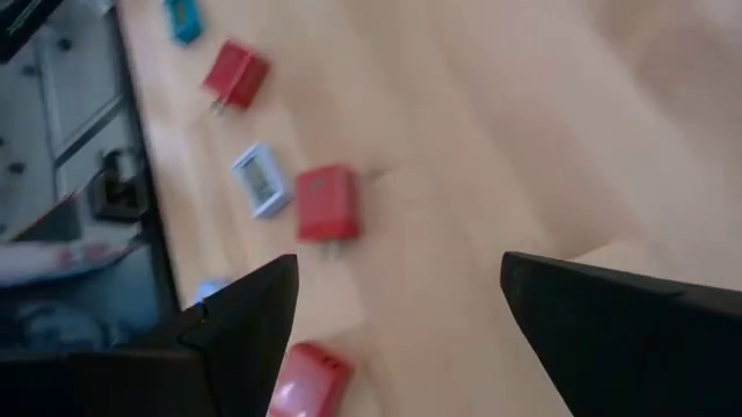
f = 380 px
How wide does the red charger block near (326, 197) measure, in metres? 0.047
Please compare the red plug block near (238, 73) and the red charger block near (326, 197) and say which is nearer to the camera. red charger block
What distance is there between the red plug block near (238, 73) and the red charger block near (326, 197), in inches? 6.5
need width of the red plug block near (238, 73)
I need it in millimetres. 47
